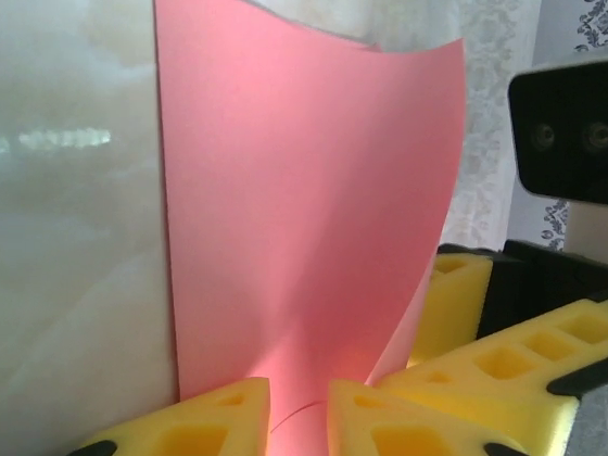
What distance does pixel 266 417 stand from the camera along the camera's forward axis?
0.266 ft

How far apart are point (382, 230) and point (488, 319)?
1.94 inches

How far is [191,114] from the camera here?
7.4 cm

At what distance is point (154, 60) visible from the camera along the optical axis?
67 millimetres

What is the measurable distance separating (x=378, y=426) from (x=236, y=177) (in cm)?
5.2

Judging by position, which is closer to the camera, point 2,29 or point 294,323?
point 2,29

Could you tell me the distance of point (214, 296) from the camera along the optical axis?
0.08m

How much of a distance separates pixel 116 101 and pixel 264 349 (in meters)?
0.06

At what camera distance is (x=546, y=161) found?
5.16 inches

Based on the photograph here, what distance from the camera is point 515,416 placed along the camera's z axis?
0.236ft

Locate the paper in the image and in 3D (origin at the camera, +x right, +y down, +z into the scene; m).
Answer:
(303,195), at (0.000, -0.007, 0.101)

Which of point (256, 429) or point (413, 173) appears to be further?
point (413, 173)

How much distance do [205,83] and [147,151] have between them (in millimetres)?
17

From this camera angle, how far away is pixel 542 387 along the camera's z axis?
0.243ft

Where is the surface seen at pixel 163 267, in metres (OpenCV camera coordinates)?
(-0.025, 0.007, 0.075)

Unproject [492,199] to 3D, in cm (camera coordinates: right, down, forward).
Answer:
(17.3, -2.6, 39.5)

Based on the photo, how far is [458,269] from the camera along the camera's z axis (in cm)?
12.8

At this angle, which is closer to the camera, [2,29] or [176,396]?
[2,29]
